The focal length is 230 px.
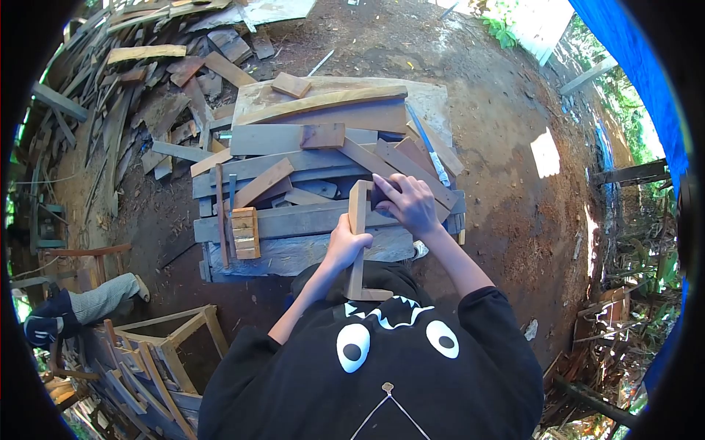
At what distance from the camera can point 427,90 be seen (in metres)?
0.763

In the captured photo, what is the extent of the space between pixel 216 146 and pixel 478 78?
2.192 m

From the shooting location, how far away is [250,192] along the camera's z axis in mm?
650

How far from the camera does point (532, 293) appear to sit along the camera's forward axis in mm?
1531

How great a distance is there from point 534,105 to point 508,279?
197.8cm

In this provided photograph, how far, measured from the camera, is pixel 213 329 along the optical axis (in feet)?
3.595

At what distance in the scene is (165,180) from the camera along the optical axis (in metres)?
1.282

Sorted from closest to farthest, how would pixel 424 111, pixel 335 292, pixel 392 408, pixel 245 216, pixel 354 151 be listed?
pixel 392 408 < pixel 335 292 < pixel 245 216 < pixel 354 151 < pixel 424 111

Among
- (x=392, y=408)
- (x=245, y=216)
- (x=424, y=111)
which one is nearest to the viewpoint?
(x=392, y=408)

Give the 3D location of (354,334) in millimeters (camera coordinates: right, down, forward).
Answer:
(5, 124, 235)

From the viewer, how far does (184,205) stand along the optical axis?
50.96 inches

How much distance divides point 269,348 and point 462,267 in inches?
14.07

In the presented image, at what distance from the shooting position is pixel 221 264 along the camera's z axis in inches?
25.93

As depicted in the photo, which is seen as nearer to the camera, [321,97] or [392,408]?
[392,408]

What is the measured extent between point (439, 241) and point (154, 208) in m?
1.951

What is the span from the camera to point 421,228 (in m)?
0.381

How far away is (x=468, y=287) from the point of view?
36.4 centimetres

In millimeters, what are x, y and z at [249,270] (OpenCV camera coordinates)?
(-324, 147, 667)

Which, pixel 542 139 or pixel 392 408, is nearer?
pixel 392 408

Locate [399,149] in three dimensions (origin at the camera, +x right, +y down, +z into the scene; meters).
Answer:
(0.151, -0.232, 0.653)

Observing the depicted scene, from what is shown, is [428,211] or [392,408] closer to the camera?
[392,408]

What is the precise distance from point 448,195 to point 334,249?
490mm

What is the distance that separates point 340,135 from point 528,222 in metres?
1.854
